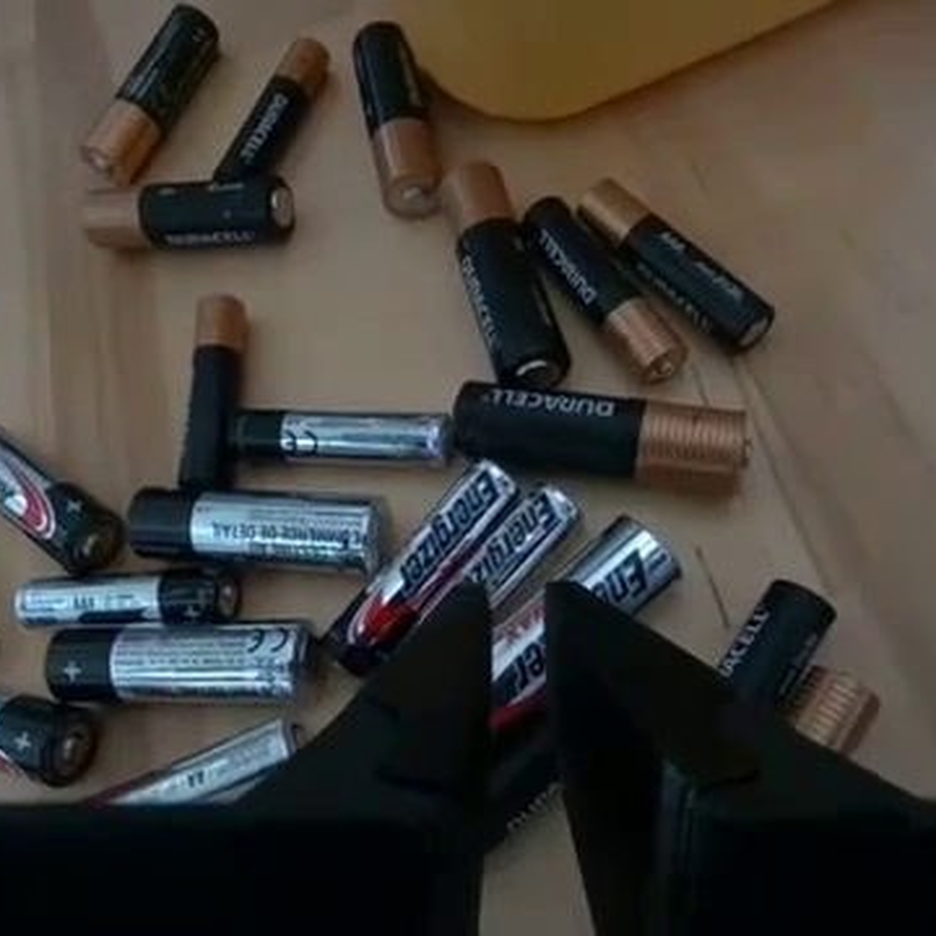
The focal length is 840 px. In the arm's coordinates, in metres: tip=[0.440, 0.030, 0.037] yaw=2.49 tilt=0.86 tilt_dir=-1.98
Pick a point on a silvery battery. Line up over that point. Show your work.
Silvery battery: pixel (612, 565)
Going straight down, the gripper lands at: (542, 682)
Offset right in the picture ≈ 0.013 m
Offset up in the picture ≈ 0.015 m
Picture right, in the arm's axes = (cos(yaw), sin(yaw)) = (cos(2.49), sin(2.49)) = (-0.795, 0.606)
Picture up, in the arm's axes = (-sin(yaw), cos(yaw)) = (-0.606, -0.795)
Move = offset right * picture right + offset up * picture up = 0.013 * (-0.795, 0.606) + 0.015 * (-0.606, -0.795) = (-0.019, -0.004) m
New position = tip + move = (0.440, 0.030) + (-0.019, -0.004) = (0.421, 0.026) m
Length of the move = sqrt((-0.019)^2 + (-0.004)^2) = 0.019 m
Lined up to begin with (within 0.02 m)? 0.019 < 0.02, so yes
